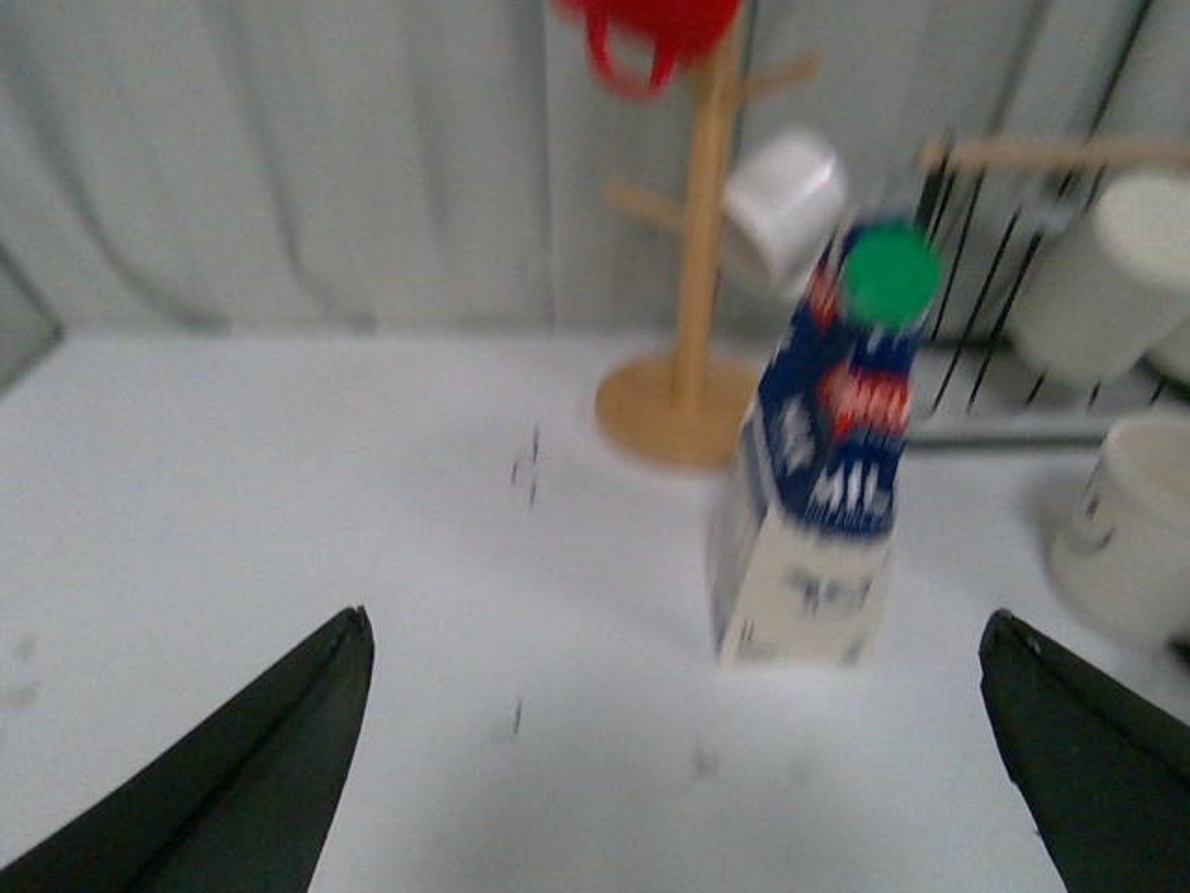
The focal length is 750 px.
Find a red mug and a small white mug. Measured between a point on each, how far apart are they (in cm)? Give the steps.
Red mug: at (683, 28), depth ≈ 32.0 cm
Small white mug: at (1122, 549), depth ≈ 34.4 cm
Difference in the image plane ≈ 31.0 cm
Depth difference = 34.4 − 32.0 = 2.4 cm
Straight-line distance = √(difference in the image plane² + depth difference²) = √(31.0² + 2.4²) = 31.1 cm
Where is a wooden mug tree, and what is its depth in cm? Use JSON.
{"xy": [672, 408], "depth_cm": 49.8}
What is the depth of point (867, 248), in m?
0.239
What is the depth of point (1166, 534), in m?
0.323
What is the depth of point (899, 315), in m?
0.230
